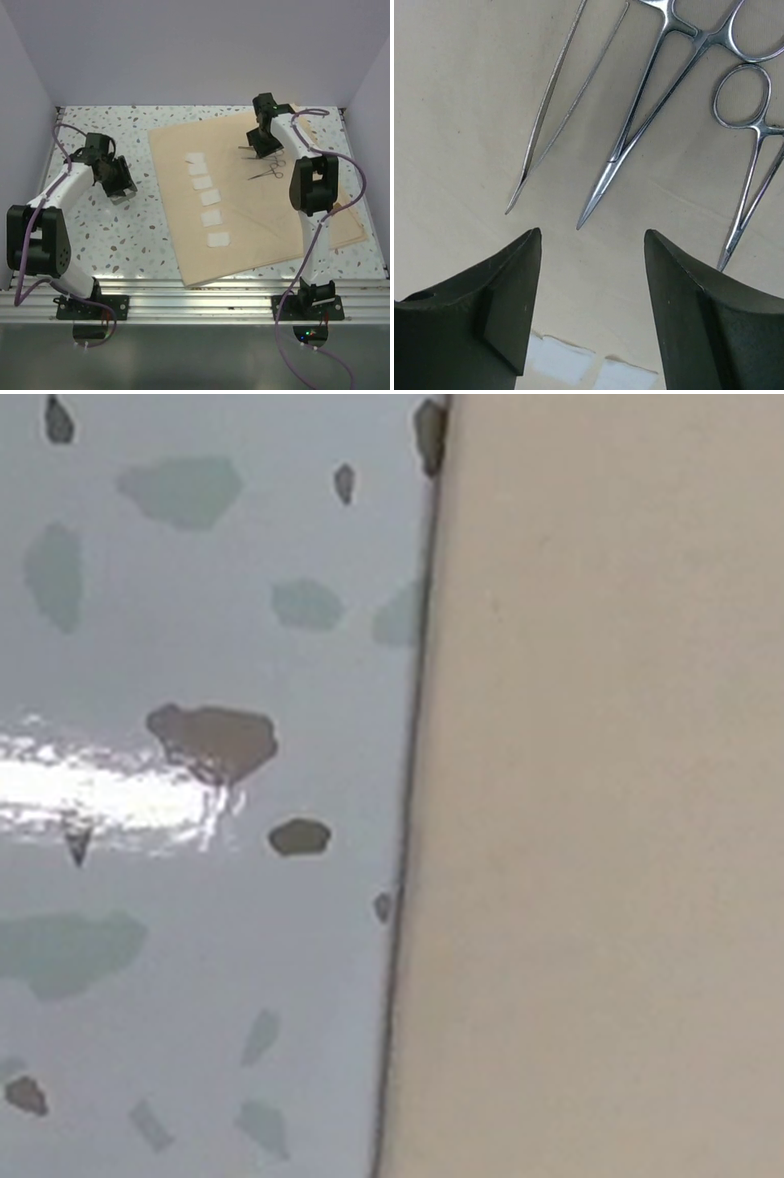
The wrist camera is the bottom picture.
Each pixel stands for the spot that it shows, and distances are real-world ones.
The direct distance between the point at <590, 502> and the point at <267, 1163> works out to 11.4 cm.
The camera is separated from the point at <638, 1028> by 28.8 cm.
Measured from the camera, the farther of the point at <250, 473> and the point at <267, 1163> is the point at <267, 1163>.
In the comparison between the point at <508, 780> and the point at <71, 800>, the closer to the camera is the point at <71, 800>.
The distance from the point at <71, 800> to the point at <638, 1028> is 12.0 cm.
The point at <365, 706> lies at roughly 23.5 cm from the camera.
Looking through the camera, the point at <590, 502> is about 24.1 cm away.
